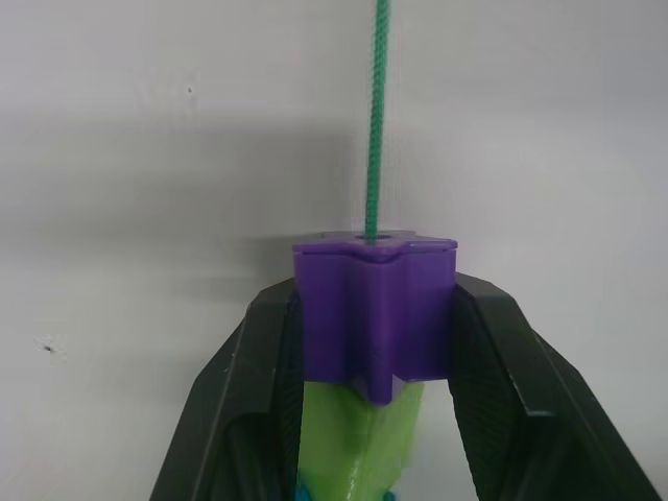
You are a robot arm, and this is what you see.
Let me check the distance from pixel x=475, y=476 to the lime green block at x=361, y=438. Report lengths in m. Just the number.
0.03
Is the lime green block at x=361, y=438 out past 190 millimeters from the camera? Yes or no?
no
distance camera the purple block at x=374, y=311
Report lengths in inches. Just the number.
3
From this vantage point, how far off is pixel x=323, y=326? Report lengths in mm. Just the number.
83
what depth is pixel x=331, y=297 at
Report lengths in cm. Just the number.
8
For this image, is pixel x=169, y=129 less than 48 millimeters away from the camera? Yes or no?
no
